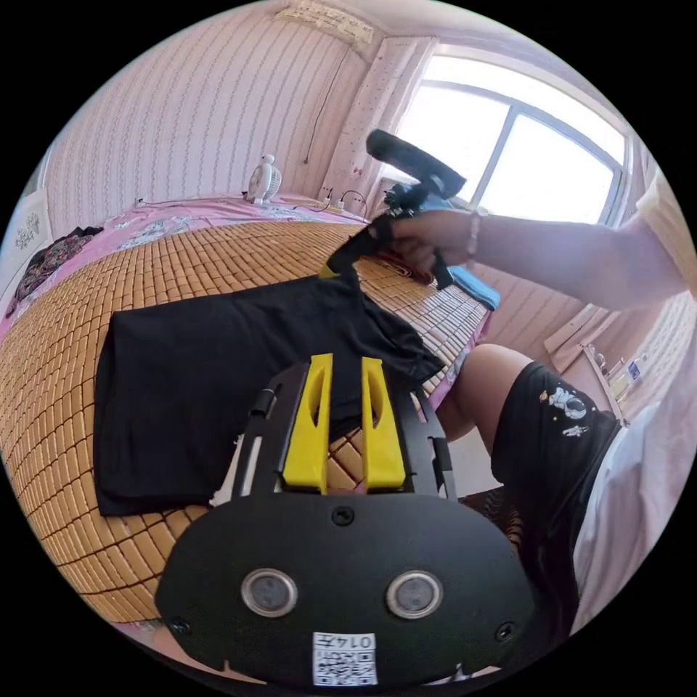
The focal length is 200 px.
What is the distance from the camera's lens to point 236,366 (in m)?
0.253

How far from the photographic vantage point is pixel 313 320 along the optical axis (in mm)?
362

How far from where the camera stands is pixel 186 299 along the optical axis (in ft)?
1.016

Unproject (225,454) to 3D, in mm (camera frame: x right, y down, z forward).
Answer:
(-132, 104, 178)

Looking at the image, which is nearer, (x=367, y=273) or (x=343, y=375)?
(x=343, y=375)

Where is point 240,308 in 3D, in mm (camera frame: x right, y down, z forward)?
(-198, -84, 333)

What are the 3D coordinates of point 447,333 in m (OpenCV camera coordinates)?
(0.250, -0.057, 0.491)

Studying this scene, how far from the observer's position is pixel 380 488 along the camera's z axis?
2.38 inches

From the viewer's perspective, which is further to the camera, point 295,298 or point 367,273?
point 367,273

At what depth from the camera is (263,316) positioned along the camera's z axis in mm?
335

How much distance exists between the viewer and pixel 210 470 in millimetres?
160

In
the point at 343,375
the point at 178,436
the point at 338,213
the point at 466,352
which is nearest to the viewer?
the point at 178,436

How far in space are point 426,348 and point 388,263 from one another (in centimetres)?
41.9

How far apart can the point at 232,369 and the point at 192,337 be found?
9.8cm

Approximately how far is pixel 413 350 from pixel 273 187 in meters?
1.370

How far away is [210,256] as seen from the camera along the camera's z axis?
451 millimetres

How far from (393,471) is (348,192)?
2.451 meters

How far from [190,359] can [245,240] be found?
52.9 centimetres

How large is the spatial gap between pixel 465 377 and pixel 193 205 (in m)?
1.697

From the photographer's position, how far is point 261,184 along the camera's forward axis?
3.051ft

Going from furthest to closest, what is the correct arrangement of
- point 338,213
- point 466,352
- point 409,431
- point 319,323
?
point 338,213
point 466,352
point 319,323
point 409,431

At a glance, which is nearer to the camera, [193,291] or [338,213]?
[193,291]

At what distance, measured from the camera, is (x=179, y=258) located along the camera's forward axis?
16.20 inches
